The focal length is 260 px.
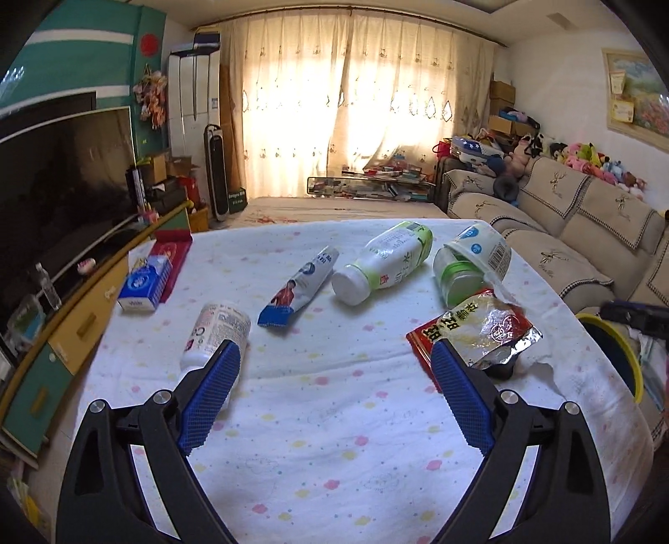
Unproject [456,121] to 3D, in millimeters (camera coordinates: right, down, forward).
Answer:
(1357, -1683, 2198)

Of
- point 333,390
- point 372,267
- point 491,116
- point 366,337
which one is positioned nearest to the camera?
point 333,390

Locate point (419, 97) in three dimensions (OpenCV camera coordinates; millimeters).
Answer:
(913, -1856, 2098)

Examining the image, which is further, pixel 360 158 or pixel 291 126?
pixel 360 158

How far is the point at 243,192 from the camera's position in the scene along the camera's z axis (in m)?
2.49

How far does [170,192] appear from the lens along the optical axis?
1.58 meters

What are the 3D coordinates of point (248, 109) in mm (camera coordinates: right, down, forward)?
(-868, -1725, 2170)

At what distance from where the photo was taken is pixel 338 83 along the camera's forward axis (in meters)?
2.07

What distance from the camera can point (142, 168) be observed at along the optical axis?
136.4cm

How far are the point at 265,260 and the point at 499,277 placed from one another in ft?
0.94

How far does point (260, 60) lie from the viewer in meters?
1.87

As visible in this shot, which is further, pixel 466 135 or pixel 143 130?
pixel 466 135

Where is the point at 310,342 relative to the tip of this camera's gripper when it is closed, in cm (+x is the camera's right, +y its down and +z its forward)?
(-1.8, 2.4, 9.4)

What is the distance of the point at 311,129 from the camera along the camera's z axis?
2345mm

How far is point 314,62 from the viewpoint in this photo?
6.312 feet

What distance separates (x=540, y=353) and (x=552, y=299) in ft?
0.45

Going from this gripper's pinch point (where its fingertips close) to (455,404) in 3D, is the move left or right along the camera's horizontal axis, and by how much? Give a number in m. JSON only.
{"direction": "right", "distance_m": 0.047}

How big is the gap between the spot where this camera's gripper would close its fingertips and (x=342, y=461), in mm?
85

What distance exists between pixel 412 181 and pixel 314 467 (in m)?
2.55

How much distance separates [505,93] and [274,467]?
3269mm

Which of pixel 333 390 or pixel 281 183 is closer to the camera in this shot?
pixel 333 390

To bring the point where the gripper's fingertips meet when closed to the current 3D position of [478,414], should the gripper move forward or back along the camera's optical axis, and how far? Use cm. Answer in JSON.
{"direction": "back", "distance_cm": 6.7}

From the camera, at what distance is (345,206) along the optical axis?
7.022 ft

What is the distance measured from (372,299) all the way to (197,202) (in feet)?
7.28

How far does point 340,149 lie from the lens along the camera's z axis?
2482 mm

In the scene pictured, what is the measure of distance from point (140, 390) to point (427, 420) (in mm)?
235

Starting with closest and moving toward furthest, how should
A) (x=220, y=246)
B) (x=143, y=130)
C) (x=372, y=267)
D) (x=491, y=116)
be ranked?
(x=372, y=267) → (x=220, y=246) → (x=143, y=130) → (x=491, y=116)
